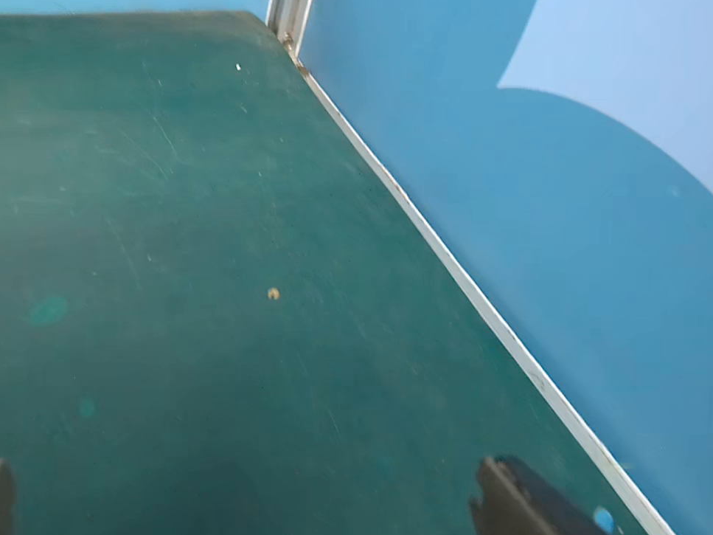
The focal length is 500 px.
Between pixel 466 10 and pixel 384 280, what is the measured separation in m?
0.176

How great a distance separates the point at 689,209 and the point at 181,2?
0.423 meters

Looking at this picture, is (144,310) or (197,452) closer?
(197,452)

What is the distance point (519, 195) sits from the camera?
34.1cm

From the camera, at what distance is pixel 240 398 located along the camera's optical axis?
0.245 meters

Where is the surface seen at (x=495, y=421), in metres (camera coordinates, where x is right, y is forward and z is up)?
(0.066, 0.285, -0.071)

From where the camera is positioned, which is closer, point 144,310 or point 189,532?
point 189,532

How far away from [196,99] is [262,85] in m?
0.068

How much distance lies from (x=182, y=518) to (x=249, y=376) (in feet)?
0.232

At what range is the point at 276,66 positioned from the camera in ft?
1.489

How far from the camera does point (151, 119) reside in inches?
13.86

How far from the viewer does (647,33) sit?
27.1 cm

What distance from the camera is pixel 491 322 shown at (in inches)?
13.44

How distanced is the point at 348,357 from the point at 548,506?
0.199m

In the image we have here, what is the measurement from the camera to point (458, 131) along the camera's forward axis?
369 mm

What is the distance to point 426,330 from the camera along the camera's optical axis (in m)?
0.309

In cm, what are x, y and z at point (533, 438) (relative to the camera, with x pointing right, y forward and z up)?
(8.2, 28.2, -7.7)

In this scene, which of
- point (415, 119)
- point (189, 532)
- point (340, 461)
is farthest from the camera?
point (415, 119)

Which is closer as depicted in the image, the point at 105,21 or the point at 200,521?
the point at 200,521

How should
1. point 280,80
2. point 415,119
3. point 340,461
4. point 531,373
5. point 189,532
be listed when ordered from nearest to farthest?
point 189,532 → point 340,461 → point 531,373 → point 415,119 → point 280,80

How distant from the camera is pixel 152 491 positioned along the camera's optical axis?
0.203 m

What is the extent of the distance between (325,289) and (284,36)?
0.314 m

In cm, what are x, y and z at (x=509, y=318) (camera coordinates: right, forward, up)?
(9.5, 36.5, -2.9)
